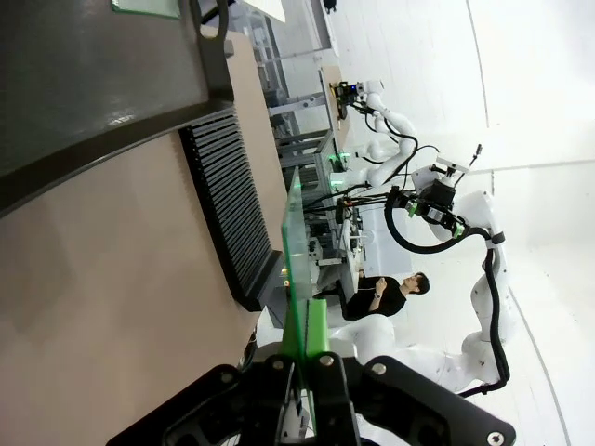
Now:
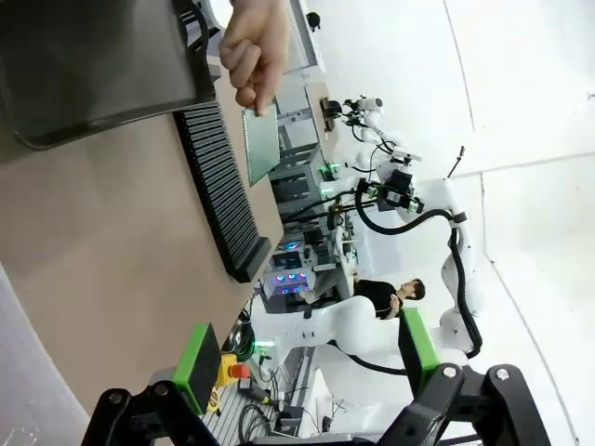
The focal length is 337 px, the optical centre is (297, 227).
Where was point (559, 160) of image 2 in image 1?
[571, 164]
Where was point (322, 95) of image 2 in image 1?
[335, 80]
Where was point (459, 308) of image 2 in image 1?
[491, 340]
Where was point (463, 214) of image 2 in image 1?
[502, 234]
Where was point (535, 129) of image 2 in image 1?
[550, 131]
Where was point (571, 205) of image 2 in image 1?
[580, 211]
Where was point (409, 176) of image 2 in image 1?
[452, 189]
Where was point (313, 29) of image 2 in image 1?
[328, 11]
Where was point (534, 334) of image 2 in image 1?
[536, 340]
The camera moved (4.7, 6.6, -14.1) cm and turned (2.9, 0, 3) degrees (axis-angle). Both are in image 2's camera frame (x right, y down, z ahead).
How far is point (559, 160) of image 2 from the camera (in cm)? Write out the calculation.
Same point in image 1: (571, 164)
Lens distortion: too large to triangulate
Depth by eye: about 377.2 cm
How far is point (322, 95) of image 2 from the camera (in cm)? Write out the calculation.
Same point in image 1: (335, 80)
Lens distortion: too large to triangulate
Depth by eye: about 268.0 cm
